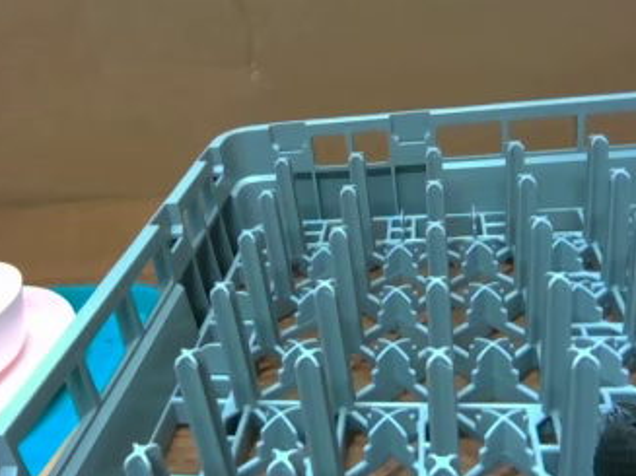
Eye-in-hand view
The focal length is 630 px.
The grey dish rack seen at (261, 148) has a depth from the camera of 484 millimetres.
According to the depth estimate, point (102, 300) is 296 millimetres from the camera.
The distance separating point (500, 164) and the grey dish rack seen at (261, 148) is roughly 180 millimetres.
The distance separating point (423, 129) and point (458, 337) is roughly 169 millimetres.
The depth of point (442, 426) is 275 millimetres.
